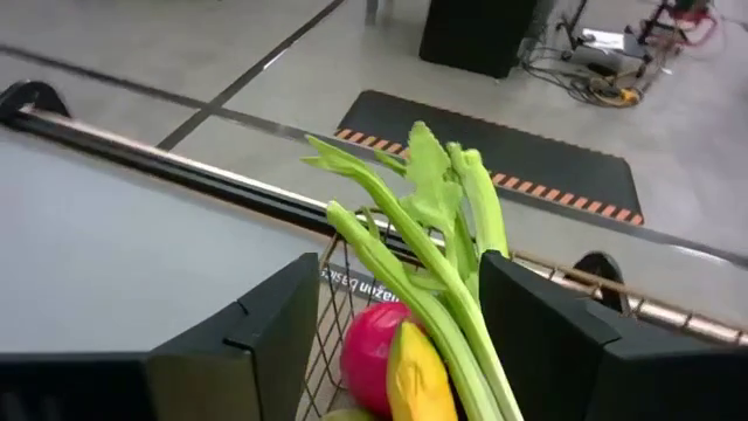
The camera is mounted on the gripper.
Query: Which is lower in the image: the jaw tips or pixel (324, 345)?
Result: pixel (324, 345)
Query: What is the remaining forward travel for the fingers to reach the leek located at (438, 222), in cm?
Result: 11.4 centimeters
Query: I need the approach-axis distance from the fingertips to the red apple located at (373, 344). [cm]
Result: 11.2 centimeters
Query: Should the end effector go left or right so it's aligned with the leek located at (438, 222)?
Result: right
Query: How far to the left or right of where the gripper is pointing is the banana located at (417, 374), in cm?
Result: 1.2 centimeters to the right
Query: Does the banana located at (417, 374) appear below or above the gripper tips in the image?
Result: below
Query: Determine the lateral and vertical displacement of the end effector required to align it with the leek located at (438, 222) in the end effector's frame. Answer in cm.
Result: 2.9 centimeters to the right / 3.1 centimeters down
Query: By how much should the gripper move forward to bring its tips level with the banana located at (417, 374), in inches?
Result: 2.0 inches
